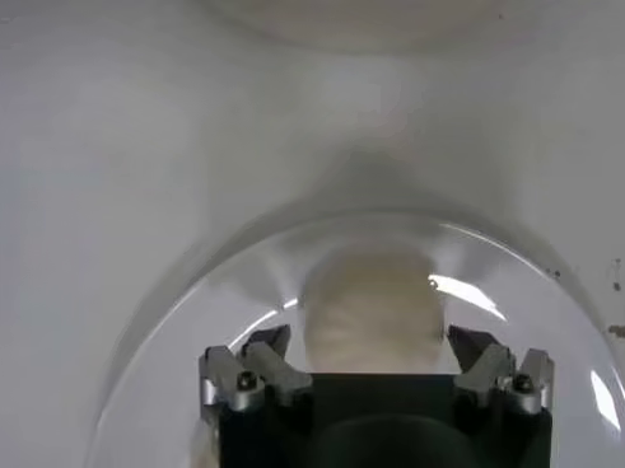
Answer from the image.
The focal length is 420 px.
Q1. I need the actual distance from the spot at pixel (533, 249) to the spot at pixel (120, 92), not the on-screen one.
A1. 278 millimetres.

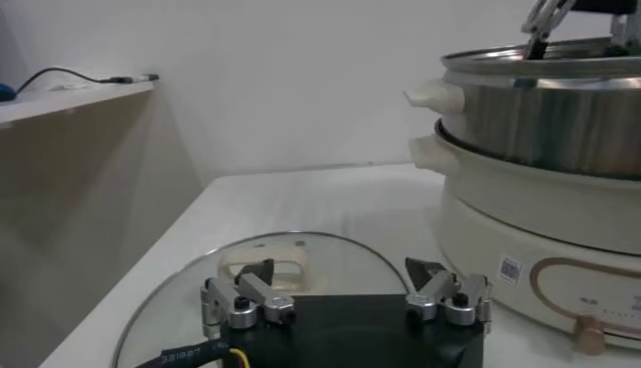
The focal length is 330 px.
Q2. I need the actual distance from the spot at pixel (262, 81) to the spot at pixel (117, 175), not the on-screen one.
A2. 401 millimetres.

